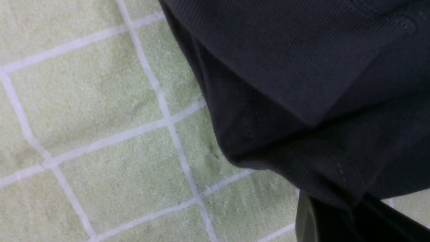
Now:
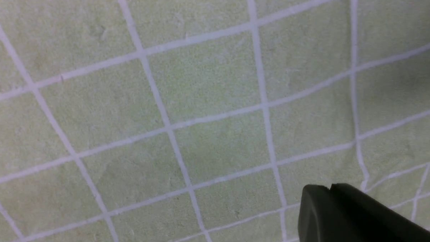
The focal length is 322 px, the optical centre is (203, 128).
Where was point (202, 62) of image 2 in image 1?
out of view
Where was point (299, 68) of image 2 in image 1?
out of view
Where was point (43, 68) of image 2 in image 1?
out of view
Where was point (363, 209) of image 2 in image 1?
on the gripper
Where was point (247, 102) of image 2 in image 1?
out of view
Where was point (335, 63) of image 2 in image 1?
out of view
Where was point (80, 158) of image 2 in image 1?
out of view
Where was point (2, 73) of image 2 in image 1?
out of view
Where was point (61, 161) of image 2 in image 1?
out of view
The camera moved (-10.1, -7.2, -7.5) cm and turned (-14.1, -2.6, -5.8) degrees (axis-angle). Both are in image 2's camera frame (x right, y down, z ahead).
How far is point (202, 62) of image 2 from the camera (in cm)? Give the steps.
Same point in image 1: out of view, so can't triangulate
Estimated depth ≈ 14.3 cm
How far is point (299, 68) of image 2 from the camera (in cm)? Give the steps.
Same point in image 1: out of view, so can't triangulate
Estimated depth ≈ 15.2 cm
